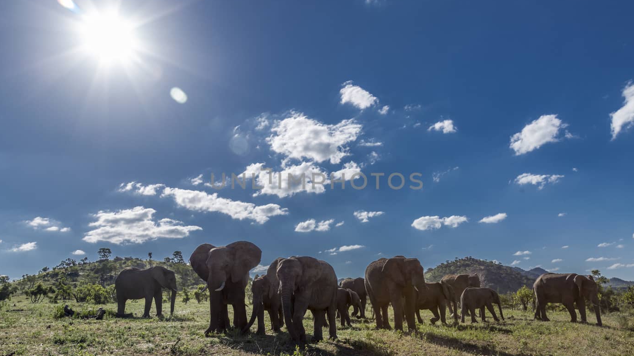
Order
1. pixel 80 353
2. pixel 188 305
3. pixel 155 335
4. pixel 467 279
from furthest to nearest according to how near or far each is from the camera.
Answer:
pixel 188 305
pixel 467 279
pixel 155 335
pixel 80 353

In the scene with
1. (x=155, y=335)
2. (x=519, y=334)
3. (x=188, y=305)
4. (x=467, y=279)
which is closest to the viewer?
(x=155, y=335)

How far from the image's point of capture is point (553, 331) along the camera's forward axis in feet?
67.0

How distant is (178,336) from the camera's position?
15.7 metres

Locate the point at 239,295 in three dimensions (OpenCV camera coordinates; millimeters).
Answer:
(-3733, 5675, 17744)

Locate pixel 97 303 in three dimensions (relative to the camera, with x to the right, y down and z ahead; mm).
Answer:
(-25764, 14976, 43525)

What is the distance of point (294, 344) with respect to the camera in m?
14.1

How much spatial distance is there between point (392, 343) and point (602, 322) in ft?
70.5

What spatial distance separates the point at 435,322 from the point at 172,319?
58.7ft

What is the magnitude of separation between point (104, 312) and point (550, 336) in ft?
86.4

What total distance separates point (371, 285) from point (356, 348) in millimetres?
7797

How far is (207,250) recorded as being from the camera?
2166 centimetres

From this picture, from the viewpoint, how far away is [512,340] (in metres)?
17.9

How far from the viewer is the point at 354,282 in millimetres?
31451

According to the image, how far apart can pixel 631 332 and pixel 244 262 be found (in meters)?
21.9

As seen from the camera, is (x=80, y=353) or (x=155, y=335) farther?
(x=155, y=335)

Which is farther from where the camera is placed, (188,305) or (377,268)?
(188,305)

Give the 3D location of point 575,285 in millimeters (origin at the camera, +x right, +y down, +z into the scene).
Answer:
(18688, 7886, 26978)

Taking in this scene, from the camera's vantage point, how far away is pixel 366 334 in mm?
16831

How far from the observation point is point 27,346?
42.1 feet

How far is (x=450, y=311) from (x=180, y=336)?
25.1 metres

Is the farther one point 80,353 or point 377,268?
point 377,268

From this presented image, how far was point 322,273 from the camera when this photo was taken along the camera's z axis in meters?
15.8
